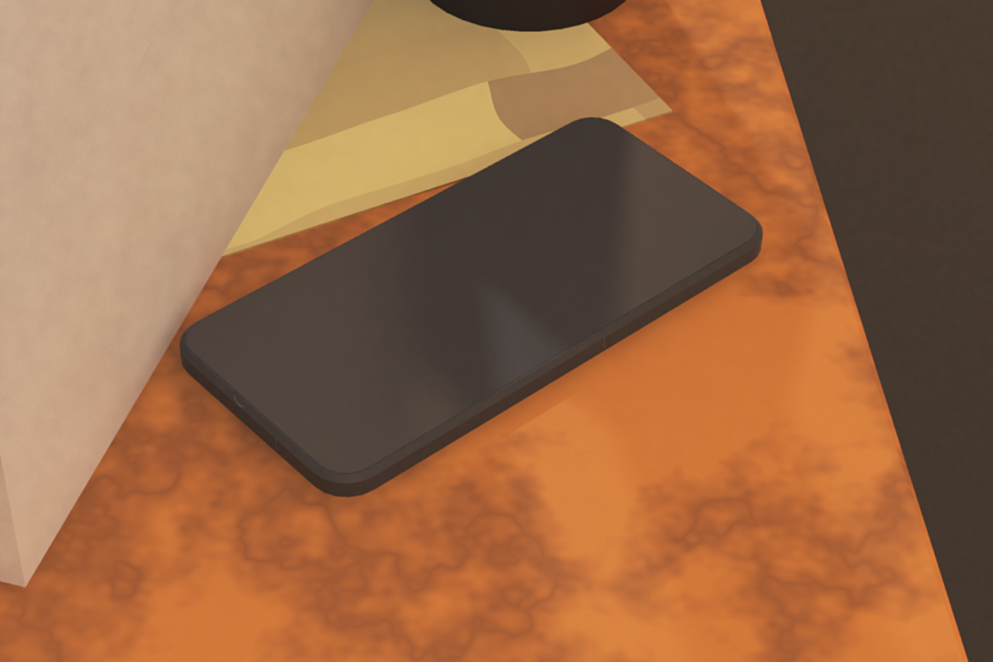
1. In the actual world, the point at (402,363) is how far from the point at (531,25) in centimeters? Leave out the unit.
16.8
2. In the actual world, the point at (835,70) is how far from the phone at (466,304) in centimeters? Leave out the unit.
159.3
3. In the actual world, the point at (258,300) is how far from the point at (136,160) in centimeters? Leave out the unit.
6.7
